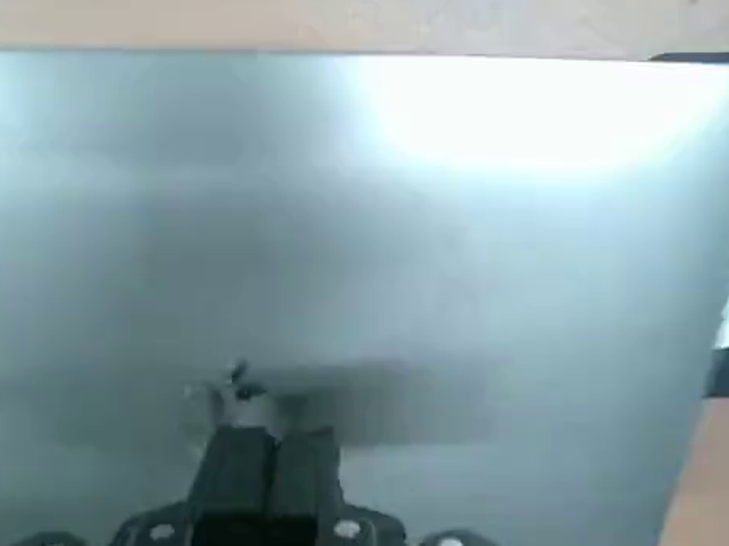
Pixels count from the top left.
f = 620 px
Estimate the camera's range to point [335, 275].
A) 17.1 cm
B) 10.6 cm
A) 17.1 cm
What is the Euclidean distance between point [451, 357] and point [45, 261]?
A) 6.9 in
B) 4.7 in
B) 4.7 in
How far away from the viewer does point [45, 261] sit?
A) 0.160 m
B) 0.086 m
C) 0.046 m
A) 0.160 m
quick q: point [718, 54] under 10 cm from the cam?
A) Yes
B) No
B) No
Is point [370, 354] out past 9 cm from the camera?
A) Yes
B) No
A) Yes
